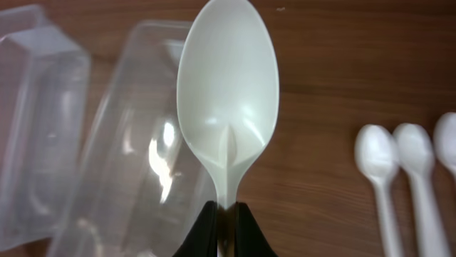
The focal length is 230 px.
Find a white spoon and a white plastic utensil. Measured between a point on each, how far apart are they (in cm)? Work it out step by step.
White spoon: pixel (445, 128), depth ≈ 24.3 cm
White plastic utensil: pixel (410, 135), depth ≈ 24.9 cm
Difference in the image plane ≈ 3.2 cm
Depth difference = 24.9 - 24.3 = 0.6 cm
Distance = sqrt(difference in the image plane^2 + depth difference^2) = sqrt(3.2^2 + 0.6^2) = 3.3 cm
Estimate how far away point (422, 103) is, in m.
0.266
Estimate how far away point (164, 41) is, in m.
0.367
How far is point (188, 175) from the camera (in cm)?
30.6
